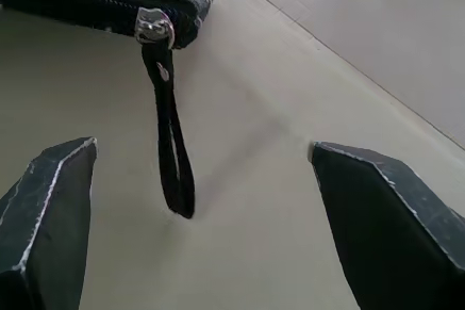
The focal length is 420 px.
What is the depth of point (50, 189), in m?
0.069
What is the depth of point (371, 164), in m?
0.075
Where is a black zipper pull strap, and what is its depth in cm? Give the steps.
Position in the image: (152, 29)
Edges: (150, 10), (186, 217)
Size in the image = sqrt((186 - 150)**2 + (217 - 10)**2) = 210 px
Physical size ~ 6.3 cm
Depth = focal length * physical size / size in the image = 420 * 6.3 / 210 = 12.6 cm
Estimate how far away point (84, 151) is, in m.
0.088
